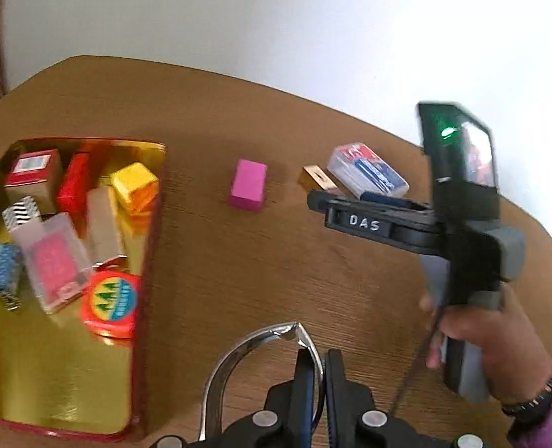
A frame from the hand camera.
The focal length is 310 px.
Guess how far pixel x=128, y=180 is from the lens. (in mm) Reply in plain English. -> Pixel x=128, y=180 has a depth from the camera of 248 millimeters.
Report the depth value at pixel x=296, y=151. (in mm) Reply in plain English. -> From where the picture was taken, pixel x=296, y=151 is about 399 millimeters away.
Is pixel x=169, y=42 or pixel x=470, y=94 the nearer one? Reply in plain English. -> Comparing pixel x=169, y=42 and pixel x=470, y=94, the smaller distance from the camera belongs to pixel x=470, y=94.
